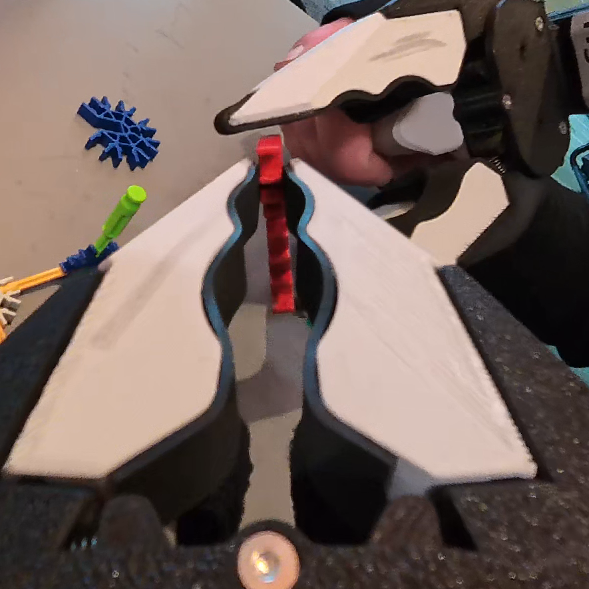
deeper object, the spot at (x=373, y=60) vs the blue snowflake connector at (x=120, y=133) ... blue snowflake connector at (x=120, y=133)
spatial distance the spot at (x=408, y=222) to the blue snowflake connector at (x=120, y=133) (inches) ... 5.2
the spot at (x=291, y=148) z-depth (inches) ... 10.1
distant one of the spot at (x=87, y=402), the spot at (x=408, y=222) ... spot at (x=408, y=222)
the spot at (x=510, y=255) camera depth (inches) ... 14.9
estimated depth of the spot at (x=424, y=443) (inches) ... 2.8
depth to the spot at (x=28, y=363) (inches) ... 3.1
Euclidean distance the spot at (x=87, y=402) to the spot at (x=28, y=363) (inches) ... 0.5
